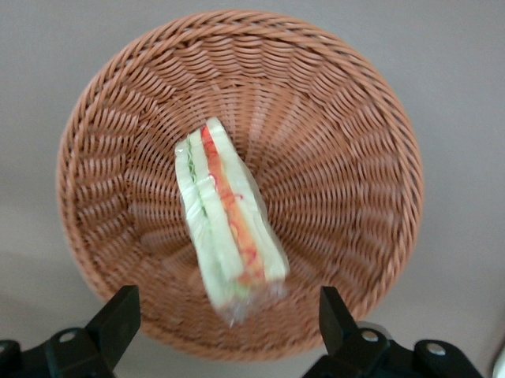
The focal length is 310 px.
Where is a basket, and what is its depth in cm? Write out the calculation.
Location: (339, 118)
Edges: (101, 69), (379, 299)
Size in the image = √((379 − 101)² + (299 − 69)²) = 361 px
Real size ≈ 28.6 cm
Distance = focal length × real size ÷ size in the image = 310 × 28.6 ÷ 361 = 24.6 cm
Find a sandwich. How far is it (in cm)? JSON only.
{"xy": [227, 222], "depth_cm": 19.6}
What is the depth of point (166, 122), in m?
0.28
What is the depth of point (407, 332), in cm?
33.6
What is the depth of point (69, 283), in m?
0.34
